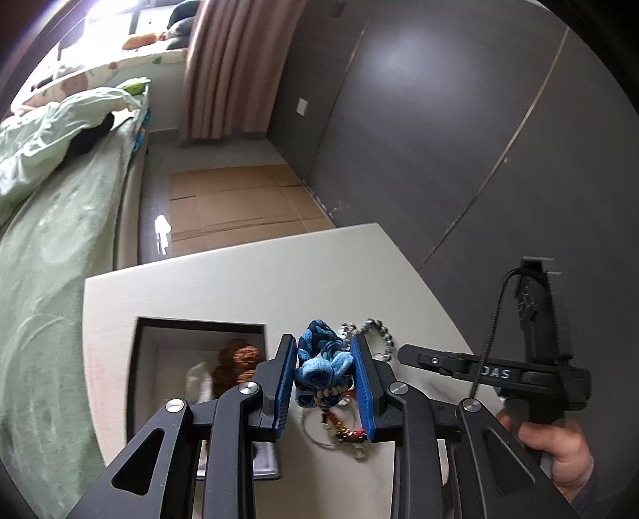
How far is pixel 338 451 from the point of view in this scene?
0.585 feet

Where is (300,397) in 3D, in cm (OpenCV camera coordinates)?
(-1.0, 6.0, 11.2)

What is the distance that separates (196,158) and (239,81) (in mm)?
516

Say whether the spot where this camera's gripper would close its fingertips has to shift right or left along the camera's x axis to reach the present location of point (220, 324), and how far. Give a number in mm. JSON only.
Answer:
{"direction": "left", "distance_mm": 74}

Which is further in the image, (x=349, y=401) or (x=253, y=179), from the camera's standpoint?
(x=253, y=179)

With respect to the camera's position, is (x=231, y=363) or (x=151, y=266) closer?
(x=231, y=363)

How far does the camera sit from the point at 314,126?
1028 millimetres

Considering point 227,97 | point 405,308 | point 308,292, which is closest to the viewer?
point 308,292

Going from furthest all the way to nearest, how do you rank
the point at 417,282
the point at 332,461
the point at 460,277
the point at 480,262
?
the point at 460,277, the point at 480,262, the point at 417,282, the point at 332,461

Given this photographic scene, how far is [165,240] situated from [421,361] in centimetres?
91.2

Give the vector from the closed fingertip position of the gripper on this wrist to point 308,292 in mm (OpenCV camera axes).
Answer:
(-14, -18, 146)

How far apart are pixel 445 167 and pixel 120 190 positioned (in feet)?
2.78

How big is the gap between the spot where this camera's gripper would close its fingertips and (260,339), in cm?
6.2

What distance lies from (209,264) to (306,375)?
20.3 cm

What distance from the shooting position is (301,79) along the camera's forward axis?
1009 millimetres

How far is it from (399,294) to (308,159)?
104.3 cm

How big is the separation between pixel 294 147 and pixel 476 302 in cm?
116.9

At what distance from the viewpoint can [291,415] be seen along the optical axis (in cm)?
19.0

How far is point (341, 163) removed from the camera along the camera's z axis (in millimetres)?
945

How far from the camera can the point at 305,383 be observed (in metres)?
0.11

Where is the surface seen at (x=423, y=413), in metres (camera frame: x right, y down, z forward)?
(0.033, 0.044, 0.067)

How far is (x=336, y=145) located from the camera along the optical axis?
0.94m

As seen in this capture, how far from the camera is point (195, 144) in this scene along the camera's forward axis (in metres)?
1.24

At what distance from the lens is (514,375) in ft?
0.37

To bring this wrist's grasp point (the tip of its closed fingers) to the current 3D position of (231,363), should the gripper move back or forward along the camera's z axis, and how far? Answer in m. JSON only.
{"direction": "forward", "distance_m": 0.046}

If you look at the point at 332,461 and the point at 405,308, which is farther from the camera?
the point at 405,308

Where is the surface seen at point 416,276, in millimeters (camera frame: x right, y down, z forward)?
(140, -2, 345)
